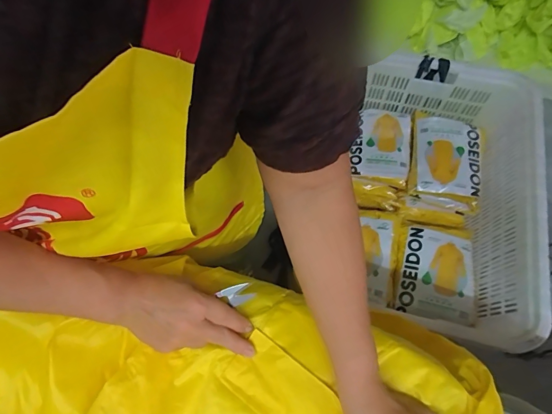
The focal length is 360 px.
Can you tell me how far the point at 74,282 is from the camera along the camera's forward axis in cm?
32.0

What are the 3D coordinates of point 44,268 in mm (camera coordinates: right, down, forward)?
(-201, 53, 309)

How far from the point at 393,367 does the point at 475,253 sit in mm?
893

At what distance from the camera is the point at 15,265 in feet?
0.966

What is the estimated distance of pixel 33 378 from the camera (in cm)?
37.2

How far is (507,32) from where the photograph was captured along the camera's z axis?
1.502 m

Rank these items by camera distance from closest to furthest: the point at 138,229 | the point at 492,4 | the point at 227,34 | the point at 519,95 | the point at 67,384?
the point at 227,34 < the point at 138,229 < the point at 67,384 < the point at 519,95 < the point at 492,4

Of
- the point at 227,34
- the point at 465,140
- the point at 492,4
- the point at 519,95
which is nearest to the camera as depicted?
the point at 227,34

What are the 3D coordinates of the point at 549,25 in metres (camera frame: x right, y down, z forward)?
(1.081, -0.717, 1.406)

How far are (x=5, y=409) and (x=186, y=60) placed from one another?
1.347 ft

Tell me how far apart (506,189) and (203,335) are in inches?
40.12

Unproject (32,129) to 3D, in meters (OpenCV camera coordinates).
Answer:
(-0.112, -0.036, 0.165)

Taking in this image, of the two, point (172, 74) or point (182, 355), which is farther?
point (182, 355)

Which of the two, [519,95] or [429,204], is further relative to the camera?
[429,204]

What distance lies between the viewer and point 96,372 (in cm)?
37.5

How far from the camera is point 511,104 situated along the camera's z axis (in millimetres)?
1048

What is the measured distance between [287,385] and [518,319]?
2.471 feet

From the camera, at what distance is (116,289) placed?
34.0cm

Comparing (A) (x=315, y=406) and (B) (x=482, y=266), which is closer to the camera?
(A) (x=315, y=406)

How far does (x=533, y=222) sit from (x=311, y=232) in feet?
2.704

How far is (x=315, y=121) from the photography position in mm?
255

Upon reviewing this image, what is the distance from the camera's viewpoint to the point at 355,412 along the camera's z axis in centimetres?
31.5

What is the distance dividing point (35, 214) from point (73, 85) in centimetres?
11.5
